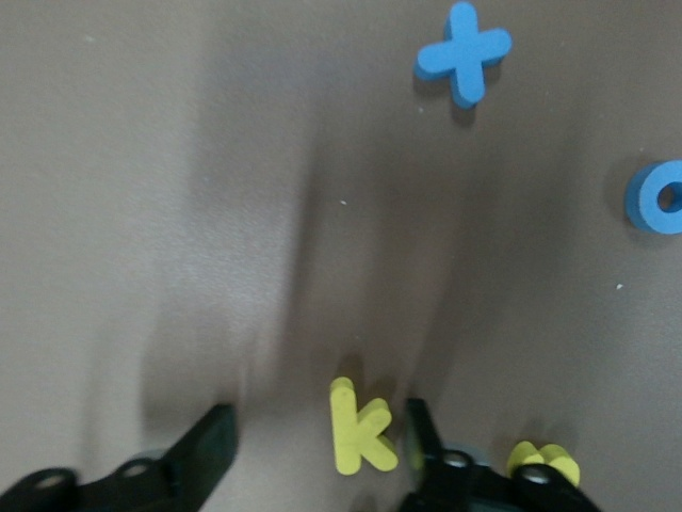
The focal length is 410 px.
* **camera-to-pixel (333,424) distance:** 15.2 centimeters.
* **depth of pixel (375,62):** 13.6 centimeters.
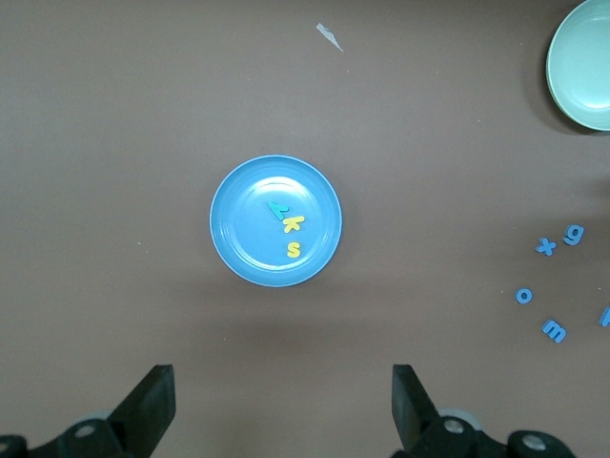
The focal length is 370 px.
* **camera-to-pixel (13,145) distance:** 55.4 centimeters.
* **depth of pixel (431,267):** 59.3 centimeters.
